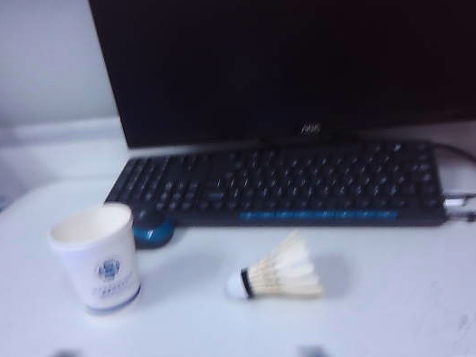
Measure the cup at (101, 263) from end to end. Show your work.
True size: about 9.8 cm
Endpoints: (85, 210), (115, 307)
Size in the image = sqrt((115 - 85)^2 + (307 - 210)^2) = 102 px
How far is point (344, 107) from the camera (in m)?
0.525
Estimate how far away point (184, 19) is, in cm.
51.4
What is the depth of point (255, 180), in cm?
54.7
